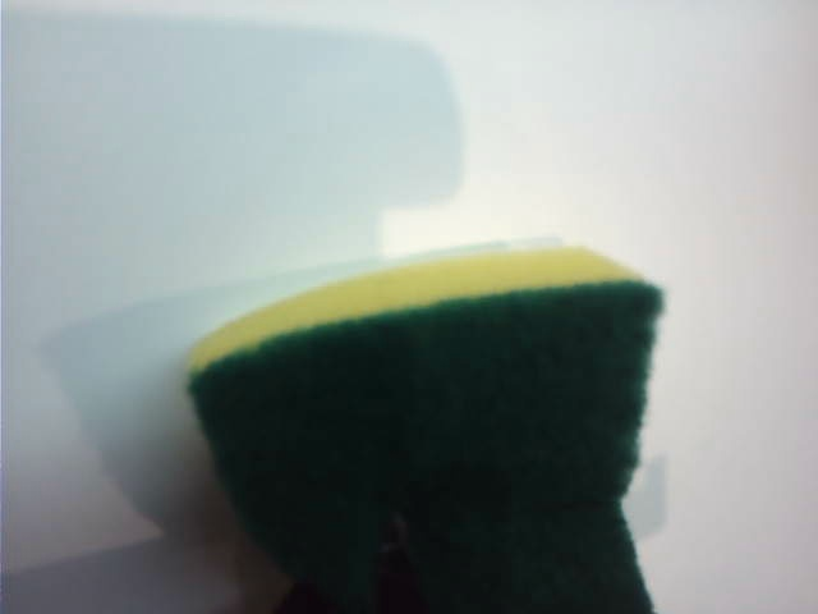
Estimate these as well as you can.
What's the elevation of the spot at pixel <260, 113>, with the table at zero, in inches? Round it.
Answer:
0 inches
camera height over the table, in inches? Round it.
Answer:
4 inches
